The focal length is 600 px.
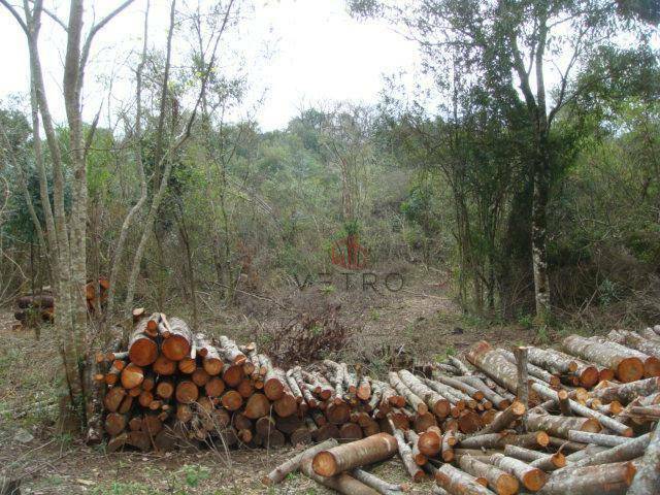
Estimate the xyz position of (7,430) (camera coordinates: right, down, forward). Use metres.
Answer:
(-3.23, 1.84, 6.03)

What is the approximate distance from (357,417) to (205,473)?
1.66m

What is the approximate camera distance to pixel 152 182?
12586 mm

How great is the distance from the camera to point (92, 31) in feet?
20.2

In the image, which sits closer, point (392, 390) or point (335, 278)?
point (392, 390)

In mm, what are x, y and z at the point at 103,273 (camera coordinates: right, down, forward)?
(-4852, 564, 12875)

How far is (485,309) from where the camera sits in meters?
12.7

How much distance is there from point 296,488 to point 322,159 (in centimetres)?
2738

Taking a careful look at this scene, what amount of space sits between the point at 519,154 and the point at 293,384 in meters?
7.43

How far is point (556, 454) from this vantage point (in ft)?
13.7

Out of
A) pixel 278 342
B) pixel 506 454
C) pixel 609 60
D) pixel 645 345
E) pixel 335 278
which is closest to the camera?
pixel 506 454

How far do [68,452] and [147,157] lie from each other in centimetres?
779

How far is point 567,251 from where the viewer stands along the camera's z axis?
11.9m

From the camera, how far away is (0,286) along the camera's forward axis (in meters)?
13.3

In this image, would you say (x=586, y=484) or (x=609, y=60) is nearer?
(x=586, y=484)

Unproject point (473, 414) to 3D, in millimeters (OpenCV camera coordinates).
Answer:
(1445, 1673, 6035)

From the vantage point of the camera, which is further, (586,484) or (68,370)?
(68,370)

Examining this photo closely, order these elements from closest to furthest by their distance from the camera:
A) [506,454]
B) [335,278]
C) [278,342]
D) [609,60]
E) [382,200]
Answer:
[506,454] < [278,342] < [609,60] < [335,278] < [382,200]

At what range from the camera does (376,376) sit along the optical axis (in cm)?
775

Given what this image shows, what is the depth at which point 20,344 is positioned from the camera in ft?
33.6

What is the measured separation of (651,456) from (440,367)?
15.5ft

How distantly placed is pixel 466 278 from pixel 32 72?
9.34m

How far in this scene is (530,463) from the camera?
170 inches
